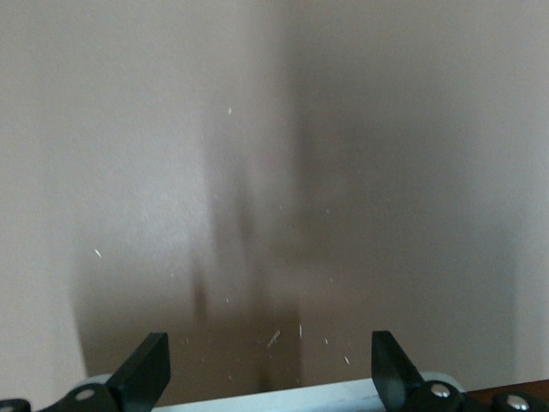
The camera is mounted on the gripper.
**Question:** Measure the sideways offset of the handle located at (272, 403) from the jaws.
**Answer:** 0.2cm right

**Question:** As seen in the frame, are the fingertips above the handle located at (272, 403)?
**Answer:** yes

